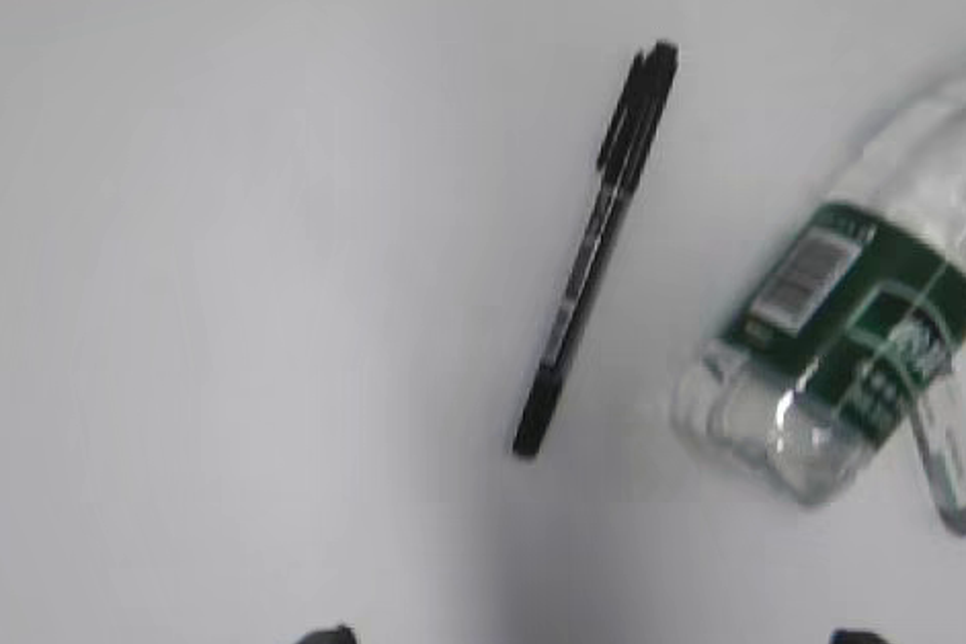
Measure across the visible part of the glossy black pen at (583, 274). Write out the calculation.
Real span: about 13.3 cm
Edge pixels: (523, 456), (661, 41)
Span in pixels = sqrt((661 - 523)^2 + (456 - 41)^2) = 437 px
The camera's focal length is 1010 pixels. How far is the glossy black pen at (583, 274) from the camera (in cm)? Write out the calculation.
Distance = focal length * real span / span in pixels = 1010 * 13.3 / 437 = 30.7 cm
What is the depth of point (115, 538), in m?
0.313
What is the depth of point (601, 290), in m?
0.321
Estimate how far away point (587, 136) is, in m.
0.315
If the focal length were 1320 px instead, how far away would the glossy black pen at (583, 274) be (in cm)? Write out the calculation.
Distance = focal length * real span / span in pixels = 1320 * 13.3 / 437 = 40.2 cm
